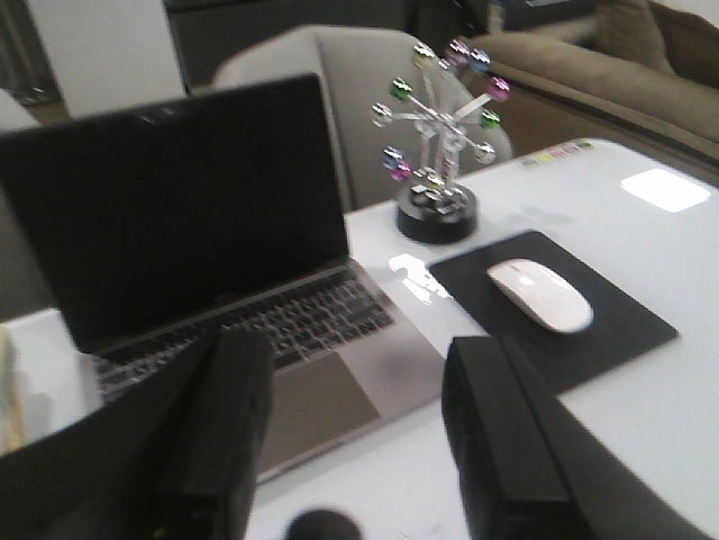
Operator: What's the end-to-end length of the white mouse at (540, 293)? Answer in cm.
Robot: Roughly 11.2cm.
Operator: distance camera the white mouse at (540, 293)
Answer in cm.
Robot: Approximately 55.9cm.
